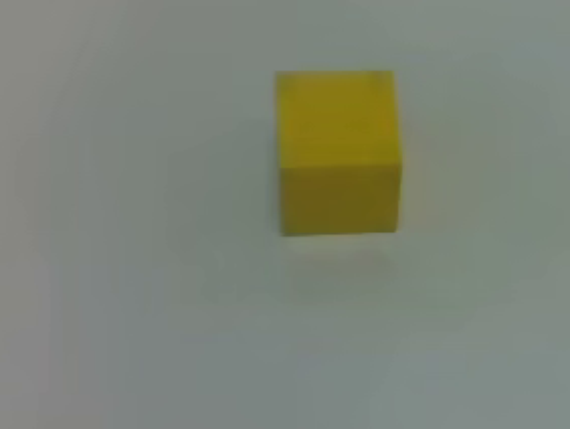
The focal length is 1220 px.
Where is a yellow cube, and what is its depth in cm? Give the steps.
Position in the image: (338, 126)
Edge pixels: (336, 71), (342, 232)
Span in the image = sqrt((342 - 336)^2 + (232 - 71)^2) = 161 px
True span: about 5.3 cm
Depth = focal length * true span / span in the image = 1220 * 5.3 / 161 = 40.2 cm
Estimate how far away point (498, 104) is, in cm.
44.8
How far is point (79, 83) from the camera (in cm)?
43.7
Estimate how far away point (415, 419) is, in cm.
37.1
